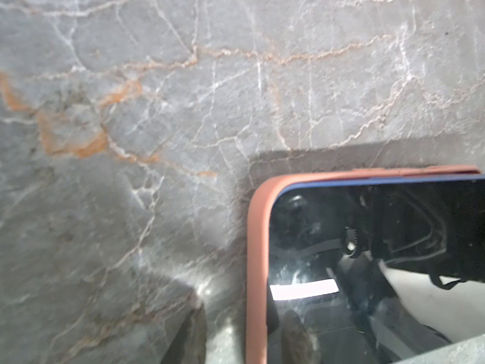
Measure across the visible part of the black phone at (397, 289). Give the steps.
True span ≈ 7.3 cm
Edges: (392, 179), (401, 359)
Span in the image = √((401 − 392)² + (359 − 179)²) = 180 px
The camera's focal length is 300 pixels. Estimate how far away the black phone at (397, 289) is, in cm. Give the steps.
Distance from the camera = focal length × true span / span in the image = 300 × 7.3 / 180 = 12.2 cm
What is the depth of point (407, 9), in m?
0.156
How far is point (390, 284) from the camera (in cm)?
12.2
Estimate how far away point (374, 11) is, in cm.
14.3
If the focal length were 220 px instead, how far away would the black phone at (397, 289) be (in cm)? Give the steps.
Distance from the camera = focal length × true span / span in the image = 220 × 7.3 / 180 = 8.9 cm
